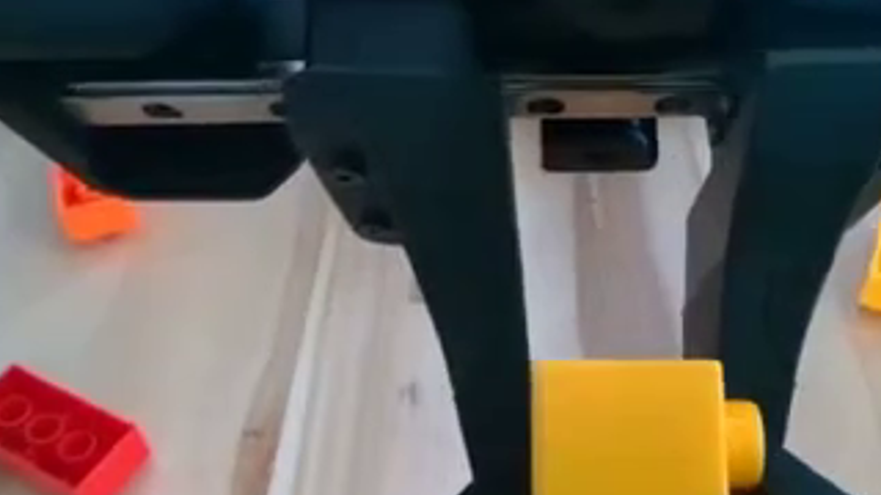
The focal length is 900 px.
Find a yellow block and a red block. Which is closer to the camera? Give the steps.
Yellow block: at (645, 441), depth ≈ 9.2 cm
Red block: at (64, 441), depth ≈ 32.4 cm
Depths: 9.2 < 32.4
Closer: yellow block
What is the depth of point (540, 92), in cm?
13.5
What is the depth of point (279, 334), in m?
0.39
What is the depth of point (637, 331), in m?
0.40
